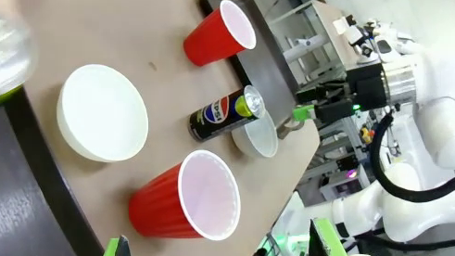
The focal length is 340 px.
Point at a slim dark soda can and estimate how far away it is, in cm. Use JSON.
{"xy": [236, 109], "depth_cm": 47.1}
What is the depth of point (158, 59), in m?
0.538
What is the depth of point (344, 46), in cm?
206.8
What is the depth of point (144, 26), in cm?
53.9
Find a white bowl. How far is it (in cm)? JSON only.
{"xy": [101, 108], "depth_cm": 35.2}
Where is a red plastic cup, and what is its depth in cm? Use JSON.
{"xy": [172, 214], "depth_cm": 32.7}
